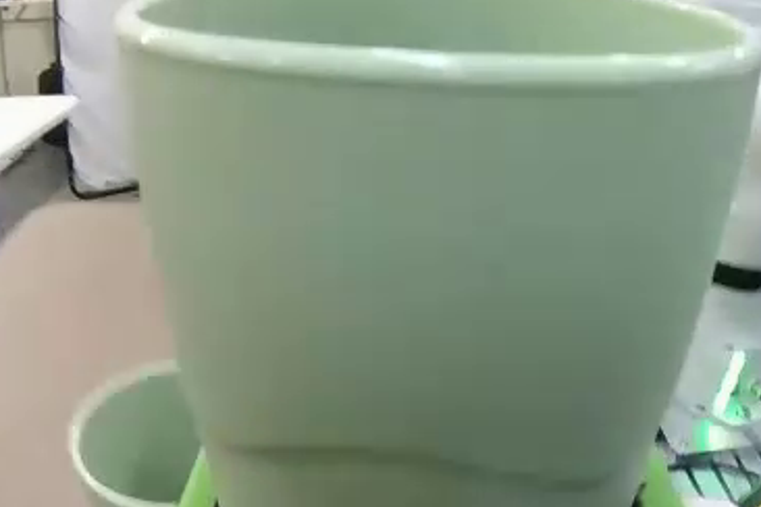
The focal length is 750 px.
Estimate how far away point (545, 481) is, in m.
0.078
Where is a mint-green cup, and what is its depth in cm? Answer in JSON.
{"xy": [435, 194], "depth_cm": 6.0}
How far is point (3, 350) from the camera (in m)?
0.552
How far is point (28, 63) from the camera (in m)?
3.269
